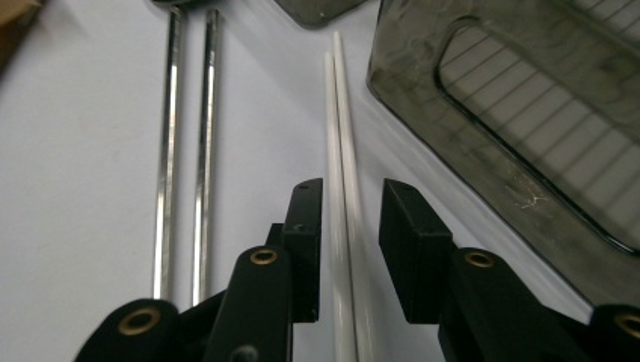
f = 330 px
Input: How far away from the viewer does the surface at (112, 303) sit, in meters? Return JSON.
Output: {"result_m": 0.115}
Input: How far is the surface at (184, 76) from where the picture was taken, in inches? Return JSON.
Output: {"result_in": 6.2}
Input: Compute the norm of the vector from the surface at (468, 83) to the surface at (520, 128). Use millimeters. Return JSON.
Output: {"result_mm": 21}
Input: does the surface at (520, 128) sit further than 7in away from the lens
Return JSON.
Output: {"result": false}
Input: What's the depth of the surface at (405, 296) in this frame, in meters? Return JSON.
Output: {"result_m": 0.076}
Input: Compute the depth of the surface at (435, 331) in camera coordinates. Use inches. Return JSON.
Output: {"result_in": 4.4}
